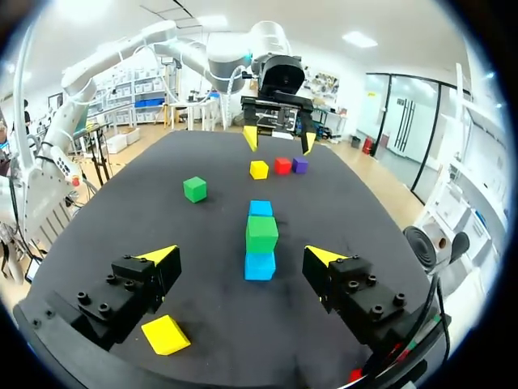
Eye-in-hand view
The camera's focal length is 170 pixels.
Checking: how far is the green cube at pixel x=261, y=227 from my camera right now, in cm? I'd estimate 17.3 centimetres.
Judging by the image, how wide do you think the green cube at pixel x=261, y=227 is, in cm? Probably around 3.2 centimetres.
If I'm looking through this camera, how far away is the yellow cube at pixel x=257, y=166, in cm? Roughly 36.9 centimetres from the viewpoint.
